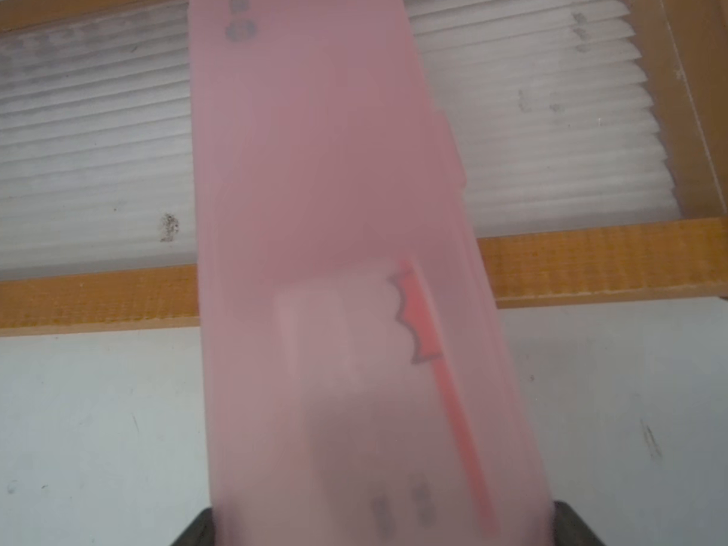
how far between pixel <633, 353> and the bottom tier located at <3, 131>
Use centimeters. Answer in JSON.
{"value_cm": 28}

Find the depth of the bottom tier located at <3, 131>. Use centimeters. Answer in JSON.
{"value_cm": 19}

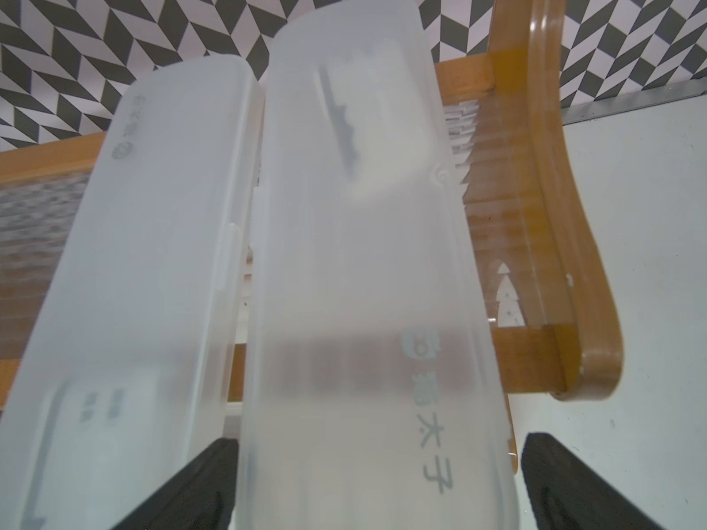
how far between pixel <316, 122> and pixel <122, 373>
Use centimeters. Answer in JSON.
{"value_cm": 11}

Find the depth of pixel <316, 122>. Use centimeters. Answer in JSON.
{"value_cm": 12}

